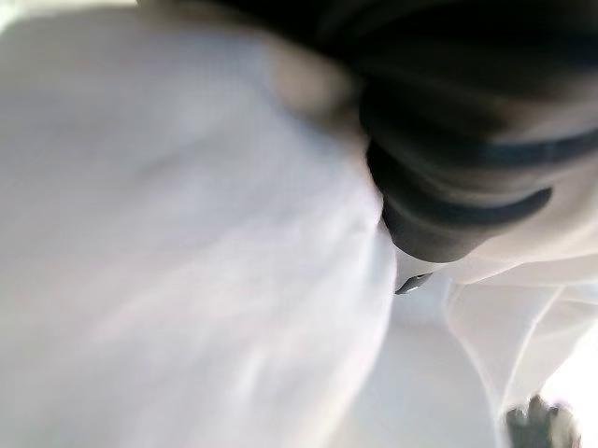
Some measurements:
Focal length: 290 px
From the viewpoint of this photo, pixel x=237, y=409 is 6.7 cm away.
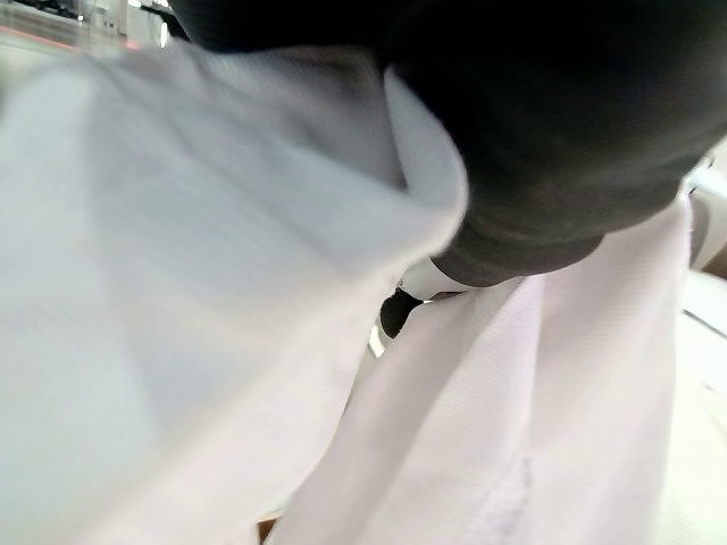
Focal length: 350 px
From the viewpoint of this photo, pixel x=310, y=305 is 6.4 cm away.
